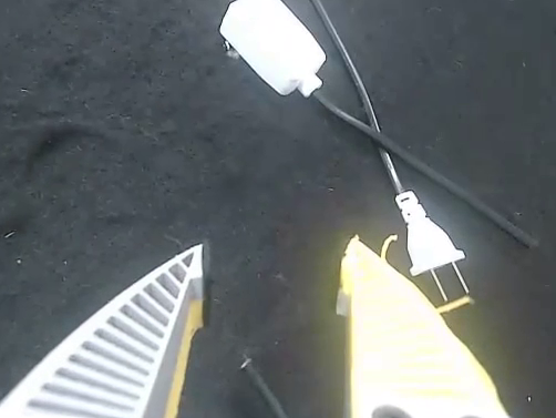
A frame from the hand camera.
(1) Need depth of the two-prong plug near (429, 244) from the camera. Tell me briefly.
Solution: About 0.246m.
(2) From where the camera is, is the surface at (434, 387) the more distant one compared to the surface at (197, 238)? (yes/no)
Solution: no
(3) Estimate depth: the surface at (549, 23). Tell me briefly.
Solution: Roughly 0.364m.
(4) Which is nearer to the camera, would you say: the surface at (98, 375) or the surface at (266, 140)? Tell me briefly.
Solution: Closer: the surface at (98, 375)
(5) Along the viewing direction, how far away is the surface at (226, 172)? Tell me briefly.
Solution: Its depth is about 0.234m.
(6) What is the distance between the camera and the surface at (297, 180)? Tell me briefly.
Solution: Around 0.243m.
